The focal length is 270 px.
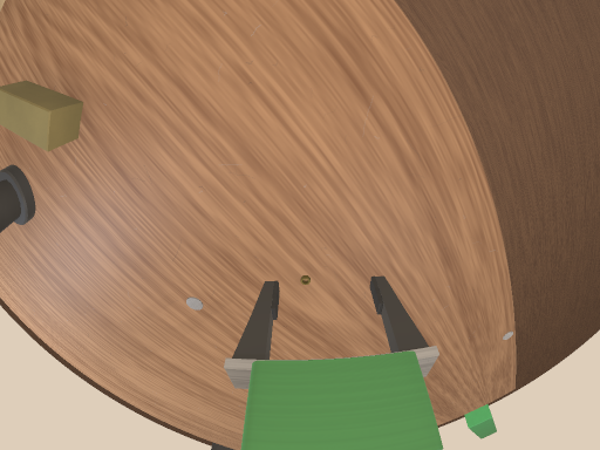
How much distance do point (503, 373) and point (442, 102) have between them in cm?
65.6

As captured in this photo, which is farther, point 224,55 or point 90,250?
point 90,250

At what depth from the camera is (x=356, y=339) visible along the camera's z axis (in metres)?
0.34

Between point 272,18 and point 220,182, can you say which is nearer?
point 272,18

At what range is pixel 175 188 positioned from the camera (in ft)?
0.77

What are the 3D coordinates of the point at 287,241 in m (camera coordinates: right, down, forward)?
(-0.012, 0.017, 0.261)

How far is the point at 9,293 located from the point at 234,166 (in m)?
0.73

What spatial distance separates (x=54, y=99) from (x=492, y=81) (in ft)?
4.21

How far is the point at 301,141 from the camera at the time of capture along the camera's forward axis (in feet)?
0.69

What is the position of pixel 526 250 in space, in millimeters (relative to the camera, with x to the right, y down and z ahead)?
(1359, 151, 1192)

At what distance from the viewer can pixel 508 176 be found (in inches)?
38.60

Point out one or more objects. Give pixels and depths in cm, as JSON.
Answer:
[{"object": "coin", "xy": [195, 302], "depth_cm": 30.9}, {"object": "block", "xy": [40, 114], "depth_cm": 14.3}]

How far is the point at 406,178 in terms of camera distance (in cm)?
22.4

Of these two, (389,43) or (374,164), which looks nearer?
(389,43)

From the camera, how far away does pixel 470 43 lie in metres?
0.71

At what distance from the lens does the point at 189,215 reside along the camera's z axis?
0.813 ft

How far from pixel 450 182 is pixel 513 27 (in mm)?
1161

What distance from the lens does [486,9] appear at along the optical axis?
62.4cm
